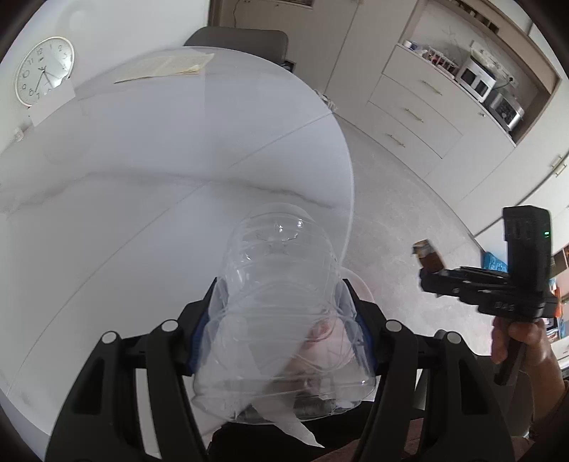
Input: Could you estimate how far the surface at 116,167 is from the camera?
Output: 29.3 centimeters.
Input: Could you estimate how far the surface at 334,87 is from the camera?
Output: 162.2 centimeters.
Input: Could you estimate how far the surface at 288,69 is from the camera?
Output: 177.7 centimeters.
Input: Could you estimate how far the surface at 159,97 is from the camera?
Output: 40.6 centimeters.
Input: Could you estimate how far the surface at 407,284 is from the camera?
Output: 114.0 centimeters.
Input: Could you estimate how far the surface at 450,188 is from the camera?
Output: 146.2 centimeters.
